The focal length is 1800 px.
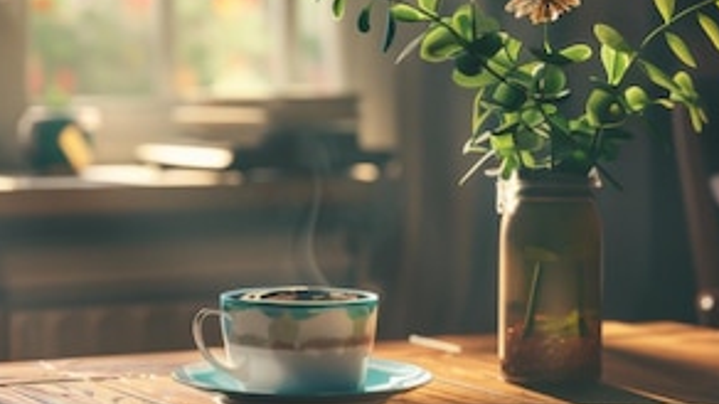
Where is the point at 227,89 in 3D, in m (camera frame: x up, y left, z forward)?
(0.21, 0.24, 3.29)

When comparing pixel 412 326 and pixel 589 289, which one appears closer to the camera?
pixel 589 289

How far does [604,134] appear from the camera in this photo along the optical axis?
1455mm

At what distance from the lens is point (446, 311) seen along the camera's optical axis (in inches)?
128

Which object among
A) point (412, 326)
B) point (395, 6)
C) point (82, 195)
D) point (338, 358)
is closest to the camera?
point (338, 358)

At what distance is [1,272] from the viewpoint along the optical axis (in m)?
2.73

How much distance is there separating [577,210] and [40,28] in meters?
1.81

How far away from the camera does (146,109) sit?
316 cm

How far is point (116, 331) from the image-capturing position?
9.37 ft

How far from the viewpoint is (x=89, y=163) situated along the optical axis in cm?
300

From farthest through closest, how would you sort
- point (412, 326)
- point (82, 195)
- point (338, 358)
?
point (412, 326), point (82, 195), point (338, 358)

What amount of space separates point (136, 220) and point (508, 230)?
155 cm

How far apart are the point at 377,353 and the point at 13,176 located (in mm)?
1358

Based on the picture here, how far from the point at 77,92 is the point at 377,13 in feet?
1.79

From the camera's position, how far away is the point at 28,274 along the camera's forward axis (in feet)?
9.03

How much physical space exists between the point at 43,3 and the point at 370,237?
27.4 inches

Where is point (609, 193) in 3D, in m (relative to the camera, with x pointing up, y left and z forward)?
(0.02, -0.48, 3.50)

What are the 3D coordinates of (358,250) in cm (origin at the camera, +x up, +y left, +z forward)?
(-8, 0, 311)

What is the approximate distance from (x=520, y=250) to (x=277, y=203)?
155 cm

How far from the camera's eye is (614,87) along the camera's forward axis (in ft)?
4.71

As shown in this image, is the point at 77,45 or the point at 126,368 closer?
the point at 126,368

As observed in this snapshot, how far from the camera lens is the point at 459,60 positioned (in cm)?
143

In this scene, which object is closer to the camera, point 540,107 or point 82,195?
point 540,107
